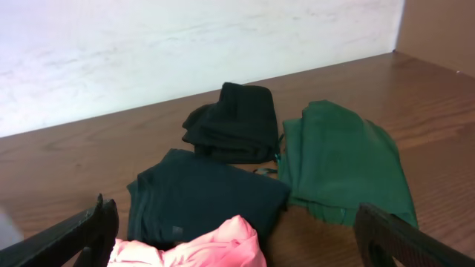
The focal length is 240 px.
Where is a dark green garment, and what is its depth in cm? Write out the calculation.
Position in the image: (340, 170)
Endpoints: (347, 225), (348, 110)
Size in the image = sqrt((348 - 347)^2 + (225 - 110)^2) = 115 px
Real size ≈ 13.8 cm
Depth = focal length * real size / size in the image = 240 * 13.8 / 115 = 28.8 cm
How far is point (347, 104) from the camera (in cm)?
46.4
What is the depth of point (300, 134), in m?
0.31
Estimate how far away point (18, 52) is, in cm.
51.2
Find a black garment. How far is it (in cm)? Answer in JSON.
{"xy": [231, 133], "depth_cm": 34.3}
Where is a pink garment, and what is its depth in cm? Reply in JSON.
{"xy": [225, 248], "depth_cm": 20.6}
